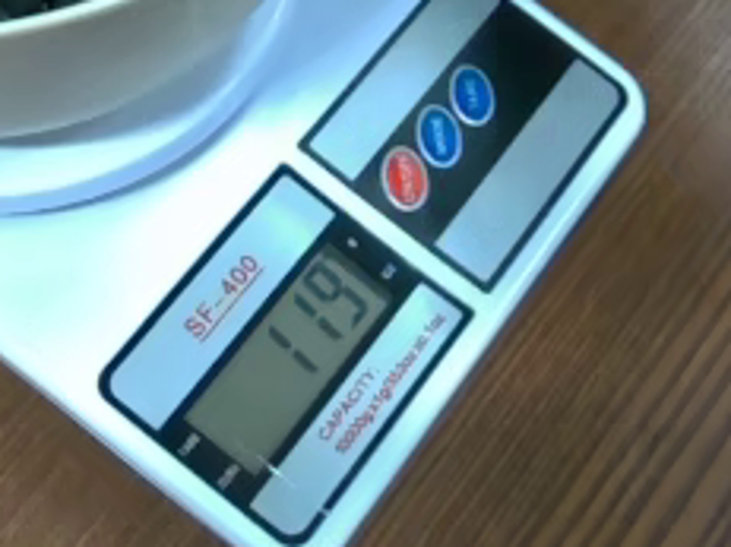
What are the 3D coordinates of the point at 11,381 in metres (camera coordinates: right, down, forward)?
(-0.083, 0.025, 0.233)

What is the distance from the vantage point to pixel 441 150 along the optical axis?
24.8 cm

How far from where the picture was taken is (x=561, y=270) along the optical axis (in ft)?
0.863

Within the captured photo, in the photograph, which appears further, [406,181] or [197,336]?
[406,181]

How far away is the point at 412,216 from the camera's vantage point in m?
0.242

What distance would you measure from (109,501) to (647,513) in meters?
0.123

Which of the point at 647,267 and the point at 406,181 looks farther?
the point at 647,267

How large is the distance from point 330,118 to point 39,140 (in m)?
0.069

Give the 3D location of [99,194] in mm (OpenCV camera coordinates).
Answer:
(-59, -17, 222)

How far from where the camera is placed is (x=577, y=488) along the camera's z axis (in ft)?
0.801

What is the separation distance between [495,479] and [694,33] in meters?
0.140

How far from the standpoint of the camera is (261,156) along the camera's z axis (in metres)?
0.236

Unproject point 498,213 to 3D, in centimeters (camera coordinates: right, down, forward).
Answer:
(3.0, -1.4, 24.7)

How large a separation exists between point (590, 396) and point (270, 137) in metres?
0.098

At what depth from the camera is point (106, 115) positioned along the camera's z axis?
0.213 meters

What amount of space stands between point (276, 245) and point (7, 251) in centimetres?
6.0

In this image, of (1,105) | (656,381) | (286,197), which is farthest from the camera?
(656,381)

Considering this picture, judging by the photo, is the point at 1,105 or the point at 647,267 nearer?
the point at 1,105

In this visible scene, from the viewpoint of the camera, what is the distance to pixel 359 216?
0.782 feet

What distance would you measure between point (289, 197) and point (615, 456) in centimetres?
9.8

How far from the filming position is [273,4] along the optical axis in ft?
0.761

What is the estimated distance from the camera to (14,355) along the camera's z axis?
0.214 metres

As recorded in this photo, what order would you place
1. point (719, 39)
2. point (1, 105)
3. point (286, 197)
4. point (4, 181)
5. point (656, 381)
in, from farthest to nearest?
point (719, 39), point (656, 381), point (286, 197), point (4, 181), point (1, 105)
